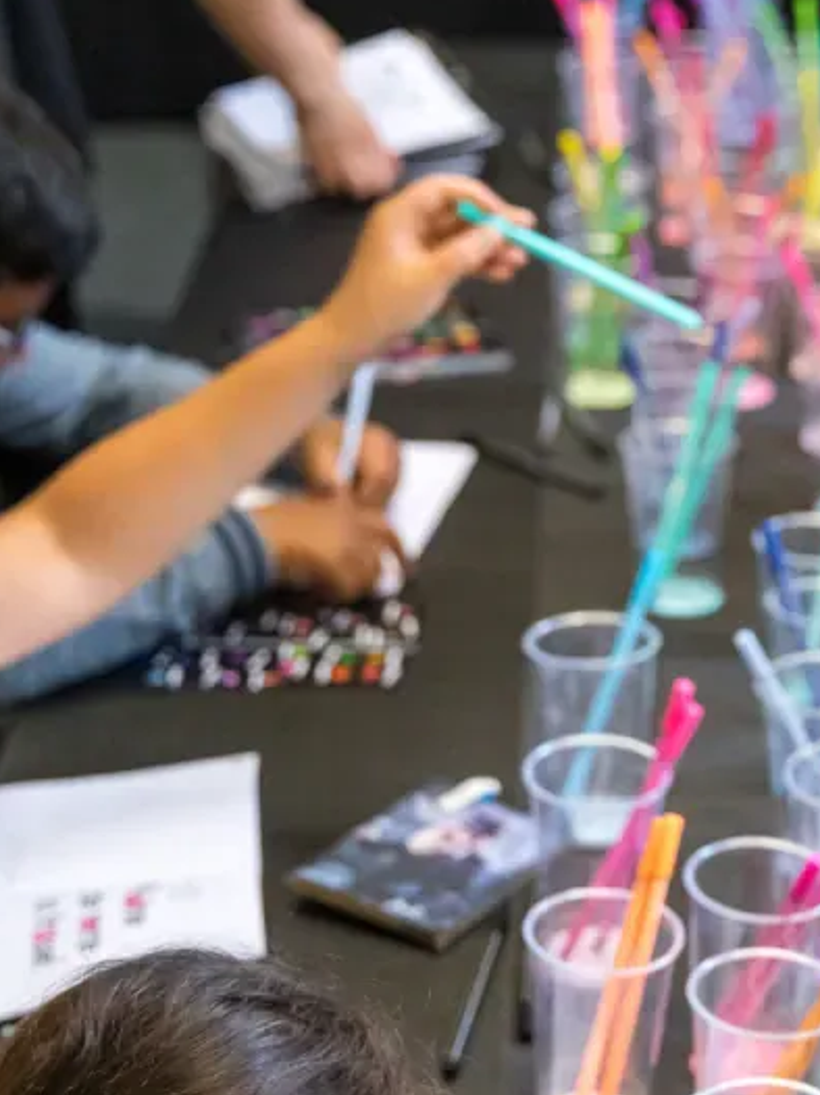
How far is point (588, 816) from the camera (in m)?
1.350
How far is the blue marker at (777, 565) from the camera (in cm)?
154.0
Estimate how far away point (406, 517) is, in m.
1.828
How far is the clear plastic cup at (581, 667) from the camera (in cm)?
147.5
